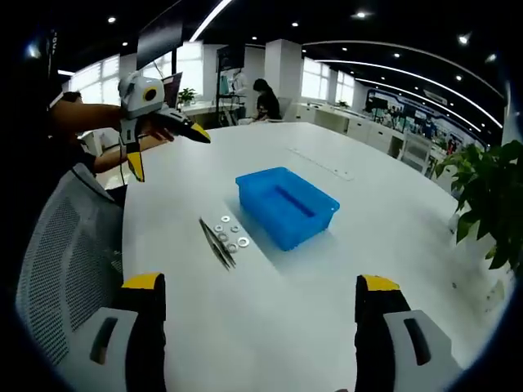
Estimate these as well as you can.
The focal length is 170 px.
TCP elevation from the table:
9.1 cm.
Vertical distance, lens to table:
21.5 cm.
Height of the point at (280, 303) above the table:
0.0 cm.
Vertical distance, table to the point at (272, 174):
4.0 cm.
